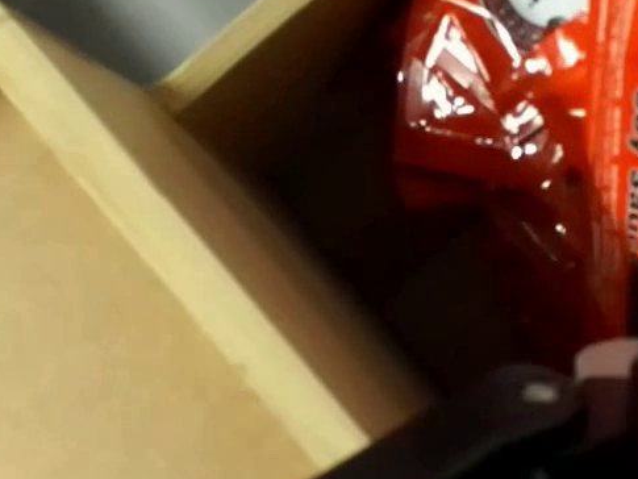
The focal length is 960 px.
**Looking at this photo, is pixel <333, 304> or pixel <421, 420> farther from where the picture was taken?**
Pixel <333, 304>

**What distance separates pixel <136, 100> from the camera? No need to be exact.**
7 inches

**Can you measure pixel <484, 332> to pixel <136, 100>? No need to be exact.**
5 inches

**How far apart are pixel <450, 0> and pixel <421, 420> in real space, point to point? No need to be exact.**
4 inches

